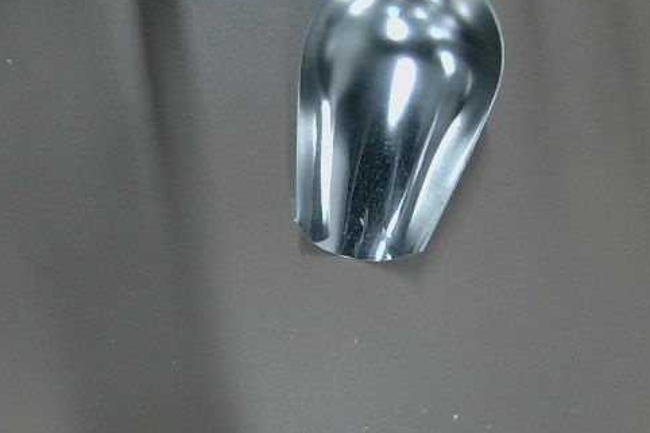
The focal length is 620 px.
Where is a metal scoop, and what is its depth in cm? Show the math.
Pixel: (401, 62)
Edges: (300, 68), (482, 129)
Size in the image = √((482 − 300)² + (129 − 68)²) = 192 px
True size ≈ 9.6 cm
Distance = focal length × true size ÷ size in the image = 620 × 9.6 ÷ 192 = 31.0 cm
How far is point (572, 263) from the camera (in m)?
0.341
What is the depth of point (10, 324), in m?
0.351
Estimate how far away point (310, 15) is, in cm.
34.1
